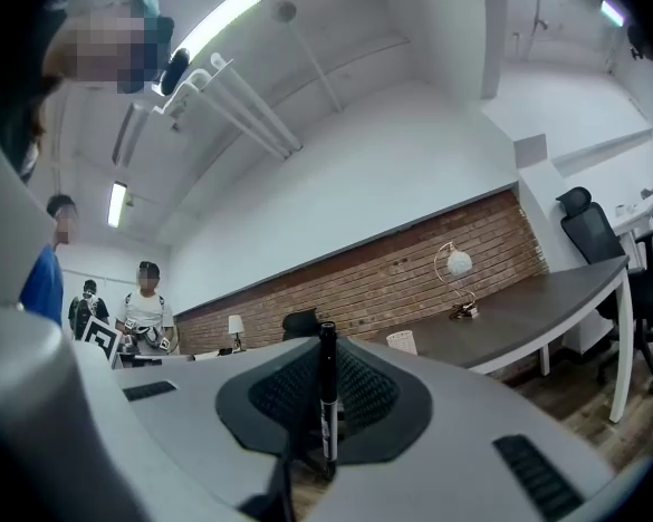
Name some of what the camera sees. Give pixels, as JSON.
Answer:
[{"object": "black marker", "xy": [326, 398]}]

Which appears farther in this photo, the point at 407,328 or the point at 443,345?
the point at 407,328

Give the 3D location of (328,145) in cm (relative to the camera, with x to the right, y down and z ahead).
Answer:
(1.6, -125.0, 159.8)

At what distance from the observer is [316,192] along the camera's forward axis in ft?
5.041

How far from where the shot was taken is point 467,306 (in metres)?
0.735

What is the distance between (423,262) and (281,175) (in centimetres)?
176.2

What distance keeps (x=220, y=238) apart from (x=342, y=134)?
207.7 centimetres

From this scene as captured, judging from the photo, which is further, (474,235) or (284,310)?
(284,310)

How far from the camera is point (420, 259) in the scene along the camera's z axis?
114.7 cm

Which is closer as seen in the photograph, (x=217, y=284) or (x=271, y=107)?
(x=271, y=107)

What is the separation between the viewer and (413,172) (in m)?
1.137

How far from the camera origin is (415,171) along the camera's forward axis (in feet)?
3.709

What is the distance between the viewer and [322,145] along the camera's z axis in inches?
64.64

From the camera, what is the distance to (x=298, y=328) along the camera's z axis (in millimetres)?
1271

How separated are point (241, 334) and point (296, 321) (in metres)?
1.046

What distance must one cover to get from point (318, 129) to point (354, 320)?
2.147 m

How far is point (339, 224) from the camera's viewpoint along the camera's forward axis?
1.360 m

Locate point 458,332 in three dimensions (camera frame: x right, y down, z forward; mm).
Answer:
(540, 303, 556)
